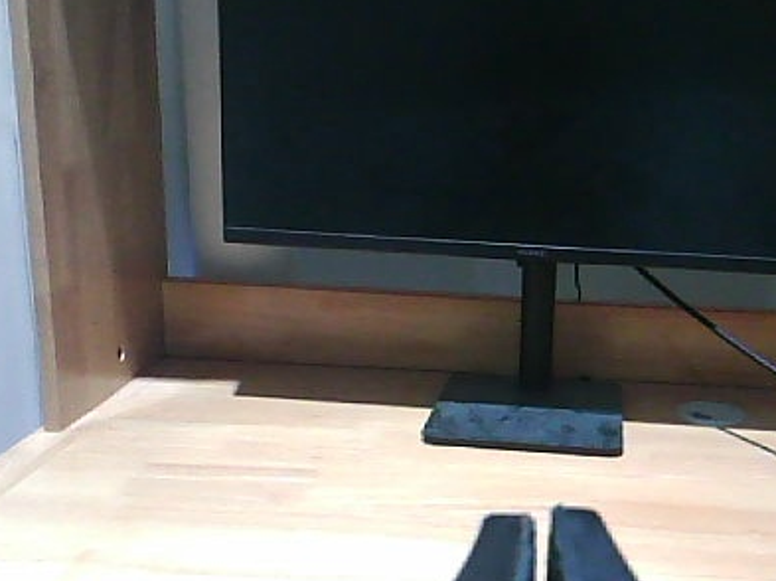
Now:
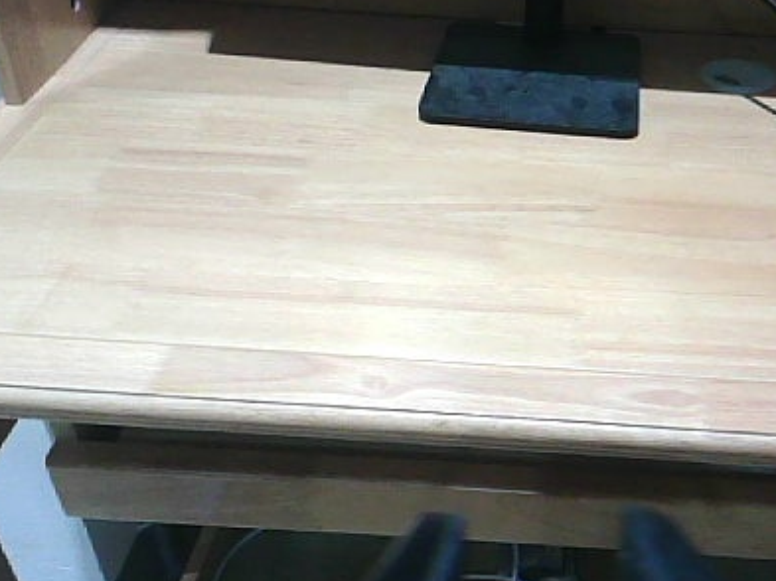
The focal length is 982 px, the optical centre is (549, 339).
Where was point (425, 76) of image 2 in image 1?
[428, 411]
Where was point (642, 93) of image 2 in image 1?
[625, 424]
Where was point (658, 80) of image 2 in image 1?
[639, 415]
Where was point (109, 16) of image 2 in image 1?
[148, 369]
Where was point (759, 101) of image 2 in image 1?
[731, 432]
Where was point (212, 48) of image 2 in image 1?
[237, 392]
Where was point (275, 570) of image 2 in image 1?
out of view
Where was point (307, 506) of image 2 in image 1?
out of view
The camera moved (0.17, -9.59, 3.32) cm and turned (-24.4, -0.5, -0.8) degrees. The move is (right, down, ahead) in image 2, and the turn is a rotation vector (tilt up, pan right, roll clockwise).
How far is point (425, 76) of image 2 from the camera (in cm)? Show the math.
Same point in image 1: (428, 411)
Lens distortion: small
With the camera's turn undone = (428, 411) rotated by (24.4, 0.5, 0.8) degrees = (432, -24)
Parallax in y = -24 − 76 = -100 px
Pixels from centre = -24 − 339 = -363 px
Depth = (focal length × move down − pixels from centre × move ahead) ÷ parallax = (982 × (-9.59) − (-363) × 3.32) ÷ (-100) = (-9417.38 − (-1205.16)) ÷ (-100) = -8212.22 ÷ (-100) = 82.1 cm
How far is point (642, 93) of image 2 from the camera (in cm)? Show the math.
Same point in image 1: (625, 424)
Lens distortion: small
With the camera's turn undone = (625, 424) rotated by (24.4, 0.5, 0.8) degrees = (640, -7)
Parallax in y = -7 − 93 = -100 px
Pixels from centre = -7 − 339 = -346 px
Depth = (focal length × move down − pixels from centre × move ahead) ÷ parallax = (982 × (-9.59) − (-346) × 3.32) ÷ (-100) = (-9417.38 − (-1148.72)) ÷ (-100) = -8268.66 ÷ (-100) = 82.7 cm
